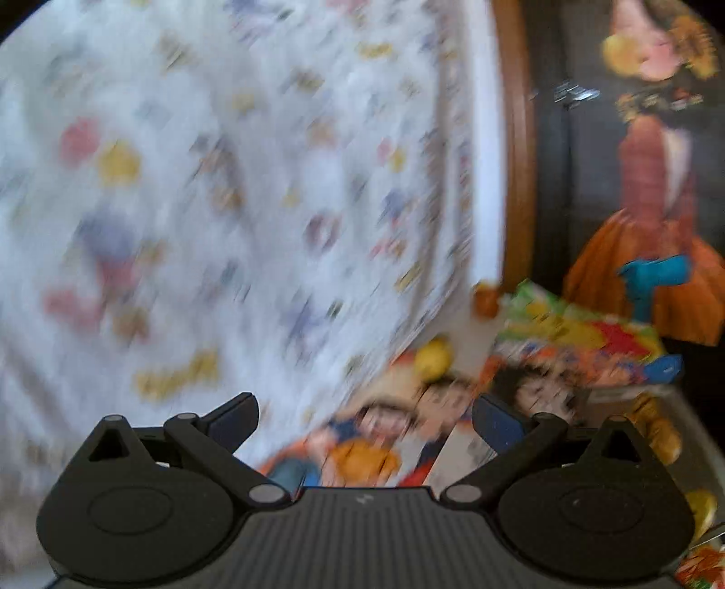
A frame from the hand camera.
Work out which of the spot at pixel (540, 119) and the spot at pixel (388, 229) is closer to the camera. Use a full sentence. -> Measured from the camera, the closer of the spot at pixel (540, 119) and the spot at pixel (388, 229) is the spot at pixel (388, 229).
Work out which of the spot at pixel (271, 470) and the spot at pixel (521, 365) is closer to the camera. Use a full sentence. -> Measured from the camera, the closer of the spot at pixel (271, 470) and the spot at pixel (521, 365) is the spot at pixel (271, 470).
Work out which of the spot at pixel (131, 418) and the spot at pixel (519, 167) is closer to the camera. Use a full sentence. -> Measured from the camera, the closer of the spot at pixel (131, 418) and the spot at pixel (519, 167) is the spot at pixel (131, 418).
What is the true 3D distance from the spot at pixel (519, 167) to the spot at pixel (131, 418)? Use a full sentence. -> From the spot at pixel (519, 167) to the spot at pixel (131, 418) it is 791mm.
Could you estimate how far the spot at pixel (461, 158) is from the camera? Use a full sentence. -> The z-distance from the camera to the spot at pixel (461, 158) is 549mm.
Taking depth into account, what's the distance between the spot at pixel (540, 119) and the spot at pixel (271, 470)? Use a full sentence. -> The straight-line distance between the spot at pixel (540, 119) and the spot at pixel (271, 470) is 1012mm.
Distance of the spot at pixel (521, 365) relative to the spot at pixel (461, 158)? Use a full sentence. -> A string stretched from the spot at pixel (461, 158) to the spot at pixel (521, 365) would measure 379mm.
